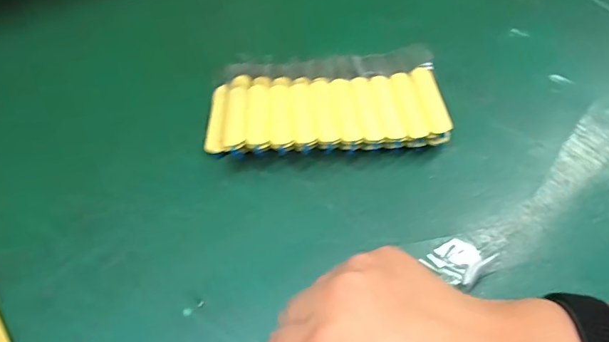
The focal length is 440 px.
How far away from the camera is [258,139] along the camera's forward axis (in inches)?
11.36

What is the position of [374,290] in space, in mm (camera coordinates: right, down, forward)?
(27, 46, 167)

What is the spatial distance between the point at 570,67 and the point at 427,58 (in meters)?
0.13

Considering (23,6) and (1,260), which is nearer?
(1,260)

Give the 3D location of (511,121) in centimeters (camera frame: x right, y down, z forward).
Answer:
(15.7, -3.8, 32.8)

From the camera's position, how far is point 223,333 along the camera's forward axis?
24.5 cm

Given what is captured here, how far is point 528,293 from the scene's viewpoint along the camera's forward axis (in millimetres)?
253

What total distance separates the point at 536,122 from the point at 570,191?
6.2 centimetres

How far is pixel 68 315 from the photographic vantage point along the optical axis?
0.25m

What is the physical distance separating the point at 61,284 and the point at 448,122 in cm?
26.0

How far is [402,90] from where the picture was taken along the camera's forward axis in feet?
1.05

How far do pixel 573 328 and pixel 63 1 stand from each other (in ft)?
1.63

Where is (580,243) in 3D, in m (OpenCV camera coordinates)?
(0.175, 0.046, 0.270)

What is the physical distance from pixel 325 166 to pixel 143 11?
0.853 ft

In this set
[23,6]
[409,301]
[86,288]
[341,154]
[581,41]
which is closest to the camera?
[409,301]

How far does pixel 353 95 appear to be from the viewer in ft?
1.04

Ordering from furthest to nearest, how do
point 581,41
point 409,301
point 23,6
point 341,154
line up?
1. point 23,6
2. point 581,41
3. point 341,154
4. point 409,301

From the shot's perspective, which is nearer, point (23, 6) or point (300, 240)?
point (300, 240)

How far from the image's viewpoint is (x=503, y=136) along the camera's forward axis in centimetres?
32.1

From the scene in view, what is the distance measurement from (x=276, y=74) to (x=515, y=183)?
0.19 metres

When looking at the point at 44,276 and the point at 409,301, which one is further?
the point at 44,276

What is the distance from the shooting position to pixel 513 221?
0.922 feet

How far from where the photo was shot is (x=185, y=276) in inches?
10.41
